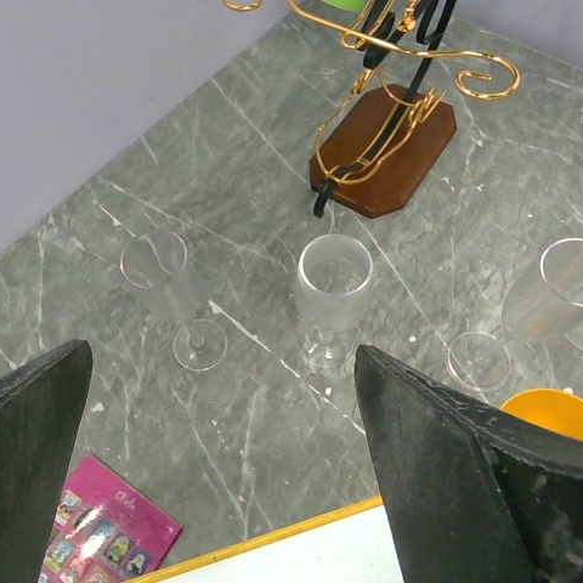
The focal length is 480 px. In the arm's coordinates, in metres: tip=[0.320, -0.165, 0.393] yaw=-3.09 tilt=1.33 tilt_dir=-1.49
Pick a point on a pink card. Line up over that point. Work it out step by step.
Pink card: pixel (106, 535)
Going straight down, the gripper lands at: (282, 476)
Error right in the image ≈ -0.180 m
Error up in the image ≈ -0.056 m
Image right, in the arm's axes = (cos(yaw), sin(yaw)) = (cos(-3.09), sin(-3.09)) = (-0.999, -0.052)
Image up, in the arm's axes = (-sin(yaw), cos(yaw)) = (0.052, -0.999)
Move = error right · image right + error up · image up = -0.180 · (-0.999, -0.052) + (-0.056) · (0.052, -0.999) = (0.177, 0.065) m
New position = tip + move = (0.320, -0.165) + (0.177, 0.065) = (0.497, -0.100) m
Length of the move = √(0.177² + 0.065²) = 0.189 m
Lined up to begin with (within 0.02 m)? 0.189 ≥ 0.02, so no
